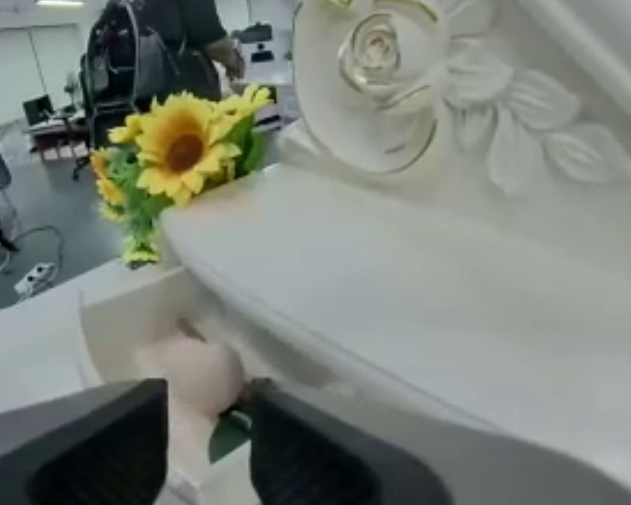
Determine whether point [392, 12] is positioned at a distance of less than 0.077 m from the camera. No
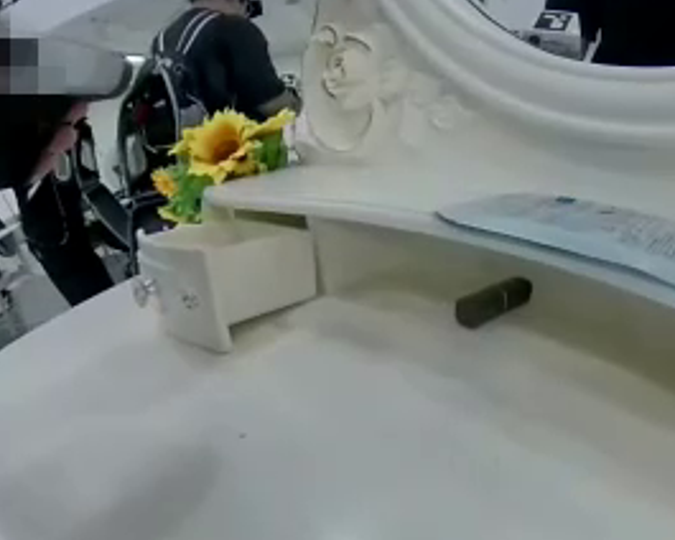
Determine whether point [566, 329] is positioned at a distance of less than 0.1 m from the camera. No
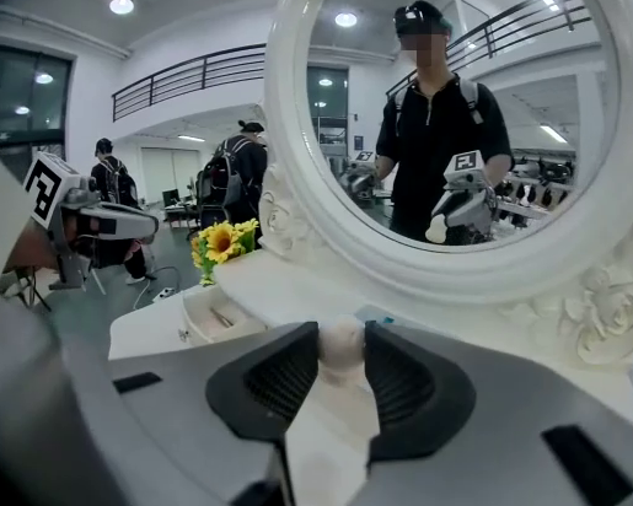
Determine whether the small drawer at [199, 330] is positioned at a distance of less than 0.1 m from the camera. No
